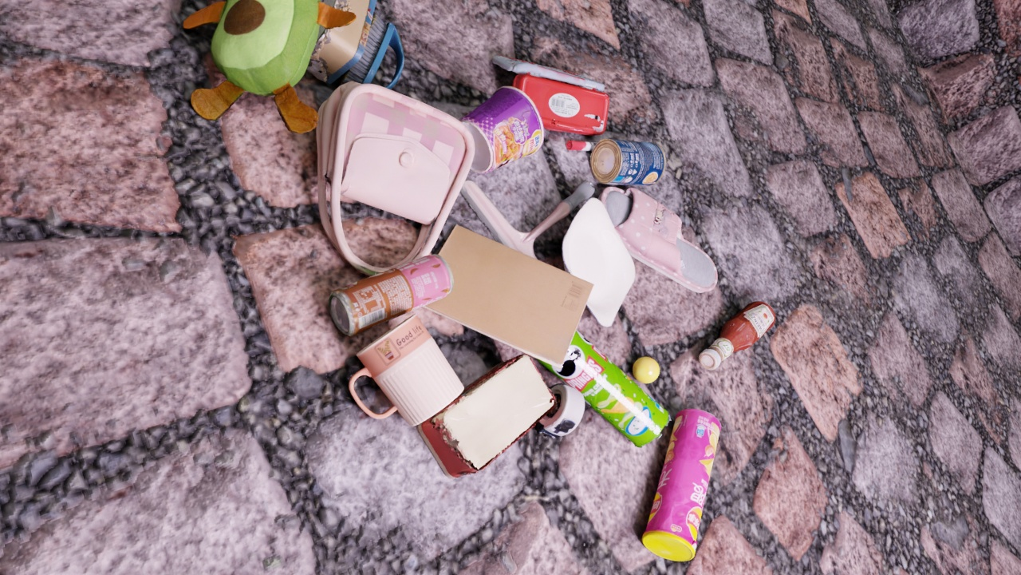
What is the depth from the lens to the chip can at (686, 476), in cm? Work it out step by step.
Edges: (703, 410), (666, 559)
Real size parallel to the image plane ≈ 22.0 cm
Size in pixels = √((703 - 666)² + (559 - 410)²) = 154 px
Focal length ≈ 730 px
Distance from the camera = focal length × real size / size in pixels = 730 × 22.0 / 154 = 104.3 cm
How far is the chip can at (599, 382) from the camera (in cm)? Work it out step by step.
Edges: (566, 352), (661, 434)
Real size parallel to the image plane ≈ 17.5 cm
Size in pixels = √((661 - 566)² + (434 - 352)²) = 125 px
Distance from the camera = focal length × real size / size in pixels = 730 × 17.5 / 125 = 102.2 cm
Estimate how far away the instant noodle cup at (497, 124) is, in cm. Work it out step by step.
Edges: (472, 164), (544, 134)
Real size parallel to the image plane ≈ 11.3 cm
Size in pixels = √((544 - 472)² + (164 - 134)²) = 78 px
Distance from the camera = focal length × real size / size in pixels = 730 × 11.3 / 78 = 105.8 cm
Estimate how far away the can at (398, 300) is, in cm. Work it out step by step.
Edges: (331, 319), (450, 270)
Real size parallel to the image plane ≈ 15.5 cm
Size in pixels = √((450 - 331)² + (319 - 270)²) = 129 px
Distance from the camera = focal length × real size / size in pixels = 730 × 15.5 / 129 = 87.7 cm
